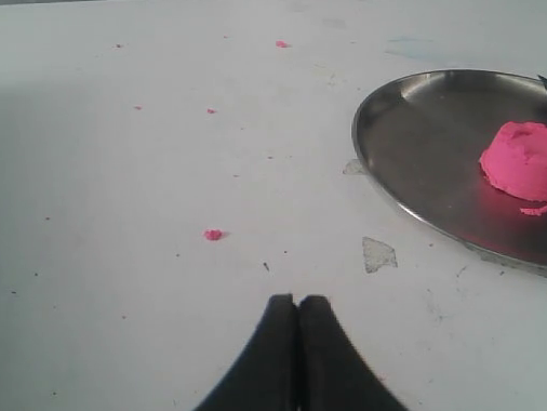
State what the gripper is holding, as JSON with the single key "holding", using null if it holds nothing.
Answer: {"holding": null}
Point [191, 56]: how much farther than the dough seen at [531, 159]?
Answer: 17.6 centimeters.
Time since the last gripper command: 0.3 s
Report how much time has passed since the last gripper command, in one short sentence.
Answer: It has been 0.3 s since the last gripper command.
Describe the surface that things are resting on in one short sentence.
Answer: It is a white, slightly scuffed tabletop with specks scattered on it.
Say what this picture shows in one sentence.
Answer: A dark gripper points over a white surface dotted with small pink bits and dark specks, with a pink dough-like lump on a round metal plate at the right.
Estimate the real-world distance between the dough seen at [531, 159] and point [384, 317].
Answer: 17.3 centimeters.
